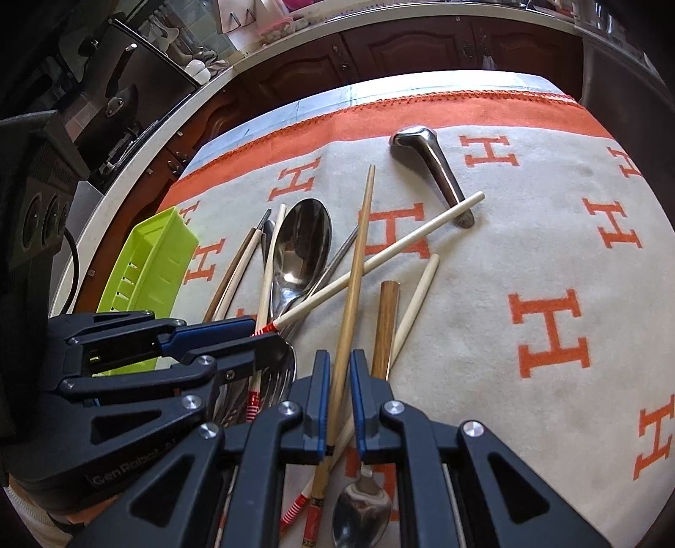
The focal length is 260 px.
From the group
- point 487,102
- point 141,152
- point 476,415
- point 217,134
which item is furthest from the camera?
point 217,134

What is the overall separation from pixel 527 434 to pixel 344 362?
9.8 centimetres

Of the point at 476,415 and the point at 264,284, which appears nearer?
the point at 476,415

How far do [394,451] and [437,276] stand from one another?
0.318 feet

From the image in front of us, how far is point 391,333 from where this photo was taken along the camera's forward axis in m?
0.119

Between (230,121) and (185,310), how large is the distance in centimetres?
66.7

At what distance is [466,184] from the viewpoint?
159 millimetres

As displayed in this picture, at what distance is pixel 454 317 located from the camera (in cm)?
12.1

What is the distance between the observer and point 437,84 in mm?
257

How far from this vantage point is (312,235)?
156 mm

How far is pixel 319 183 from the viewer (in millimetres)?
211

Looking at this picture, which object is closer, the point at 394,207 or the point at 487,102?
the point at 394,207

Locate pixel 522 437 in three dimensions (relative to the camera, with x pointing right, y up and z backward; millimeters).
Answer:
(86, -74, -78)

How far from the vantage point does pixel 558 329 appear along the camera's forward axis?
95 mm

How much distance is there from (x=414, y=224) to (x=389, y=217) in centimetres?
1.8

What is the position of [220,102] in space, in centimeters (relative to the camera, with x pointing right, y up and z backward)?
(-33.4, 49.8, -56.8)

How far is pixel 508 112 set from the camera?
0.607 feet

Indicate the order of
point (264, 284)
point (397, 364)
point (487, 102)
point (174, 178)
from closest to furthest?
point (397, 364) < point (264, 284) < point (487, 102) < point (174, 178)

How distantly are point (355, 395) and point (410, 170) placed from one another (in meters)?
0.164

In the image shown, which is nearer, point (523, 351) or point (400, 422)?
point (400, 422)

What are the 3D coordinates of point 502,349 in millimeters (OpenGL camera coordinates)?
(80, -35, -104)

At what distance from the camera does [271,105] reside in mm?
717

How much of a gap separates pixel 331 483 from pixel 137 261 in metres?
0.324
